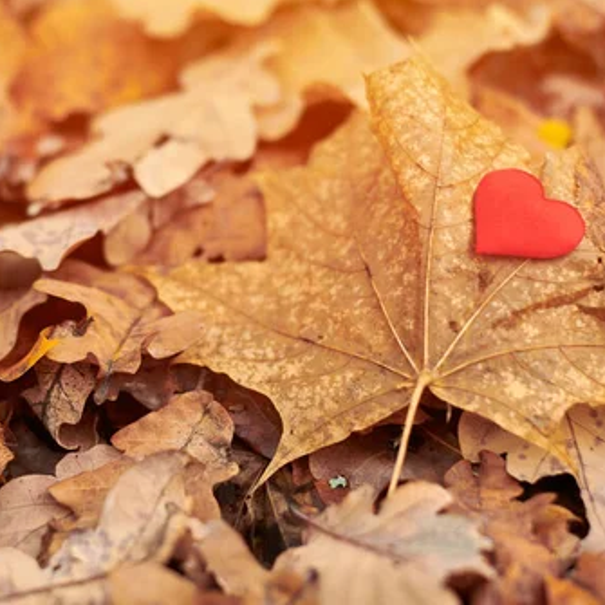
Judging from the image, the red heart is about 28 millimetres long.
The span of the leaf stem at column 407, row 432 from edge to edge is 2 millimetres.
The brown leaf at column 427, row 288 and the red heart at column 522, row 217 sit about 29 millimetres from each other.
